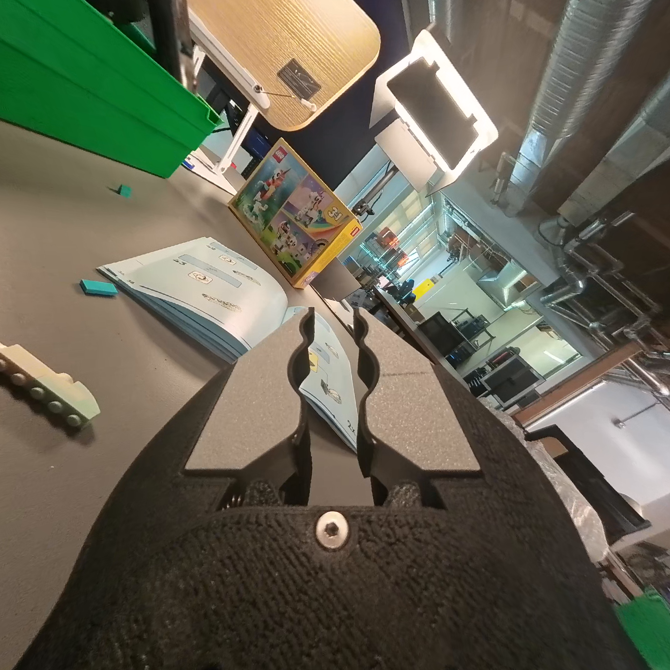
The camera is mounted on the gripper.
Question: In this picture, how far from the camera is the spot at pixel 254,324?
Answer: approx. 236 mm

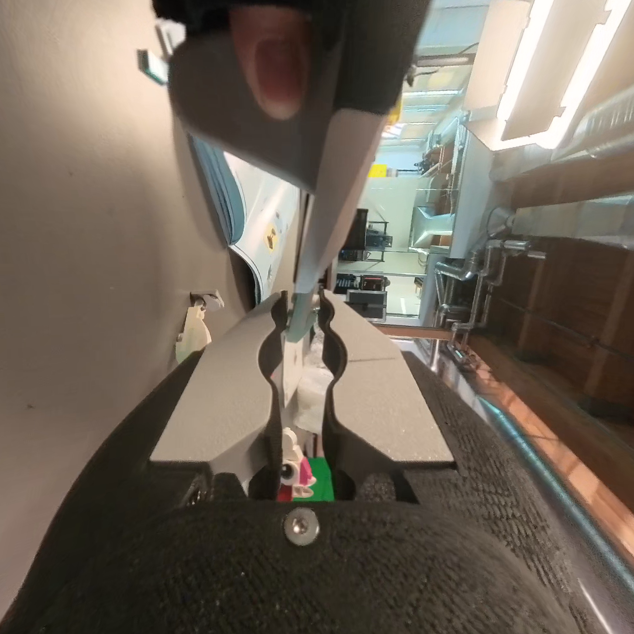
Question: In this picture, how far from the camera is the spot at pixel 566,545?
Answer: approx. 2278 mm

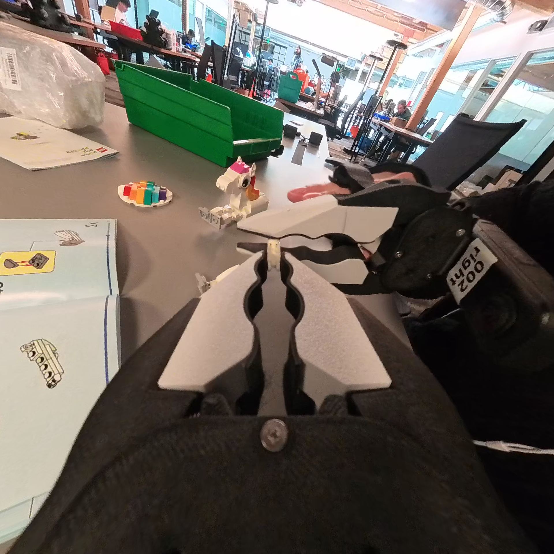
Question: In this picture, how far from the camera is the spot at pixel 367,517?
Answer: approx. 40 mm

